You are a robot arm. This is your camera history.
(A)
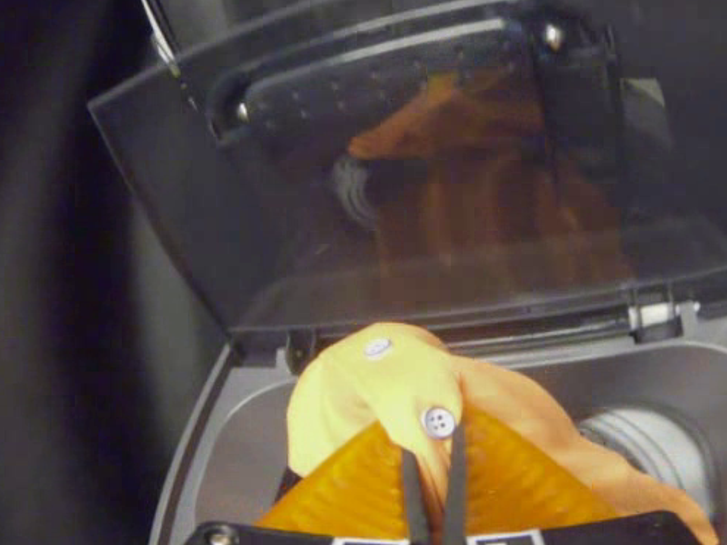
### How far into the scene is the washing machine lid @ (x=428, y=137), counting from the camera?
20.6 centimeters.

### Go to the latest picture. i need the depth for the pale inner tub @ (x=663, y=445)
23.3 centimeters.

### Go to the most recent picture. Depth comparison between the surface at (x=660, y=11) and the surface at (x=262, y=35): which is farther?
The surface at (x=262, y=35).

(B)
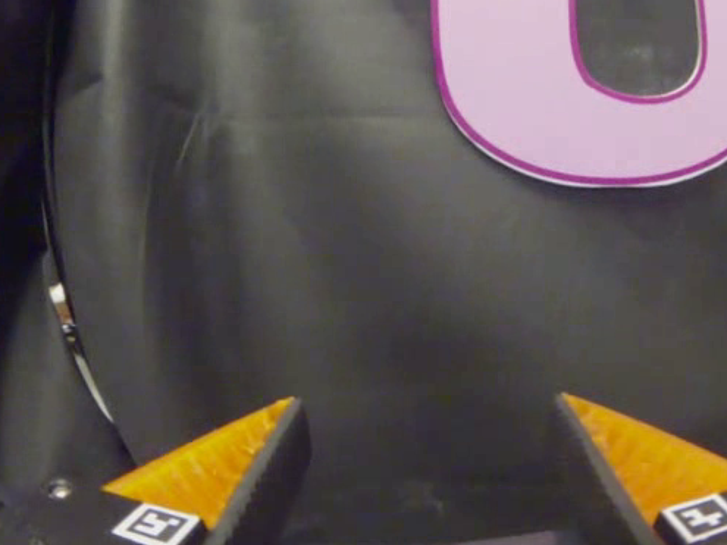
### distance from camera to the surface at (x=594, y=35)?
27.3 centimeters.

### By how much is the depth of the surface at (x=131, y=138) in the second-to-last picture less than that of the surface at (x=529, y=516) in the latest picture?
16.0 centimeters.

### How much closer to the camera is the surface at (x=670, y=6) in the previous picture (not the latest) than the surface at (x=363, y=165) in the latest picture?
19.2 centimeters.

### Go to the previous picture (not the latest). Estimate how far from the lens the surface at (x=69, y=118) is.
33.2 centimeters.

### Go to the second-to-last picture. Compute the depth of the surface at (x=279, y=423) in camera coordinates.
31.6 centimeters.

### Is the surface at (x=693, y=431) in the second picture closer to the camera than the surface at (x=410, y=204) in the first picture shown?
Nope.

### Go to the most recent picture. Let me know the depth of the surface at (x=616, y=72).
28.0 centimeters.

